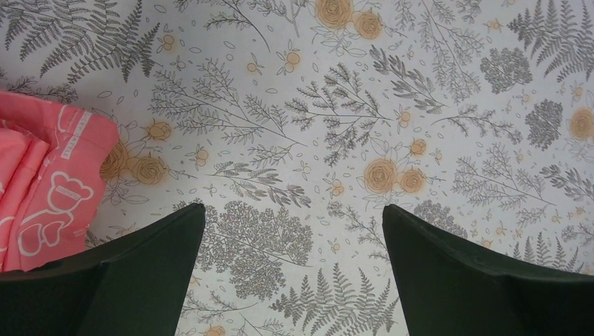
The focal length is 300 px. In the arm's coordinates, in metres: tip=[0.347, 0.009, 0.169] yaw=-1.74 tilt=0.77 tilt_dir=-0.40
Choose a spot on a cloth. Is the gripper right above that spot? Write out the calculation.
Cloth: at (54, 188)
Going straight down, the gripper lands at: (260, 169)
Offset right in the image ≈ -0.156 m
Offset up in the image ≈ -0.004 m
Image right, in the arm's axes = (cos(yaw), sin(yaw)) = (cos(-1.74), sin(-1.74)) = (-0.168, -0.986)
Image up, in the arm's axes = (-sin(yaw), cos(yaw)) = (0.986, -0.168)
Move = offset right · image right + offset up · image up = -0.156 · (-0.168, -0.986) + (-0.004) · (0.986, -0.168) = (0.022, 0.154) m
New position = tip + move = (0.347, 0.009) + (0.022, 0.154) = (0.369, 0.163) m
Distance to move = √(0.022² + 0.154²) = 0.156 m
Lined up (within 0.02 m)? 0.156 ≥ 0.02, so no
